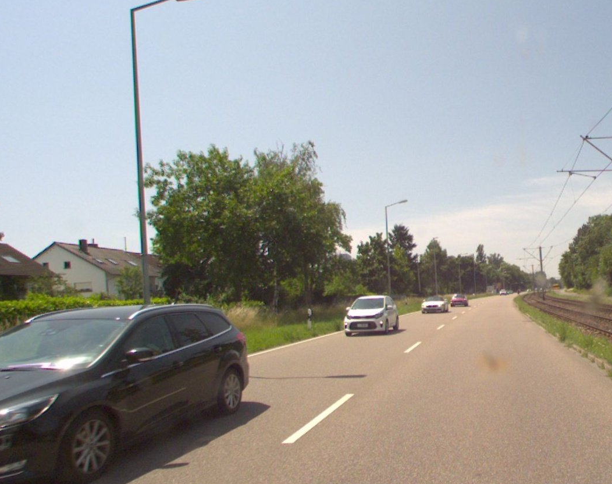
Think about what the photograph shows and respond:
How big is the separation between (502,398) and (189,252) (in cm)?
3327

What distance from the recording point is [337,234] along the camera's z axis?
45142 mm

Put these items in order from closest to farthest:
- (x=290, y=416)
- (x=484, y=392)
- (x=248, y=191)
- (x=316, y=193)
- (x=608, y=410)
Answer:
(x=608, y=410) → (x=290, y=416) → (x=484, y=392) → (x=248, y=191) → (x=316, y=193)

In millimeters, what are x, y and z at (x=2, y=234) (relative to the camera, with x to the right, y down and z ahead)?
(-13651, -155, 33044)

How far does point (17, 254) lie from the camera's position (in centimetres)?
7156

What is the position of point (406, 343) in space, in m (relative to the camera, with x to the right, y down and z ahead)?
(2.94, 2.91, 16.21)

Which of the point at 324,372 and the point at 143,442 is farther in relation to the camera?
the point at 324,372

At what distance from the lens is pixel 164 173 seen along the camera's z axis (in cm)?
3685

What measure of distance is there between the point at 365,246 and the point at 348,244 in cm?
2691

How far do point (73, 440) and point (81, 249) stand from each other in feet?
252

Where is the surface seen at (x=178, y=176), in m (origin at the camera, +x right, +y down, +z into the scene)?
(-6.62, -3.58, 36.70)

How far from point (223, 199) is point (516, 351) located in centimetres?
2406

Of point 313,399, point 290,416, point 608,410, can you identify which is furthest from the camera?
point 313,399

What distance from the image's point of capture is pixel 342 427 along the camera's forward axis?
6.36 metres

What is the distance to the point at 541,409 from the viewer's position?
6.36 meters

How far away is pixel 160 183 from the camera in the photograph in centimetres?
3730

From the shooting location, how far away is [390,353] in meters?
13.8

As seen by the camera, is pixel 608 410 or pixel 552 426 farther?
pixel 608 410

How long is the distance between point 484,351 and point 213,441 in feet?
28.3

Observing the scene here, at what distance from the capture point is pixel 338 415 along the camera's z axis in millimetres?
6976

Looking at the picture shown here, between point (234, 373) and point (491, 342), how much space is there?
948 cm

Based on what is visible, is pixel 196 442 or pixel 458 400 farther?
pixel 458 400

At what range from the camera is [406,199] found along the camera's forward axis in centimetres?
4306
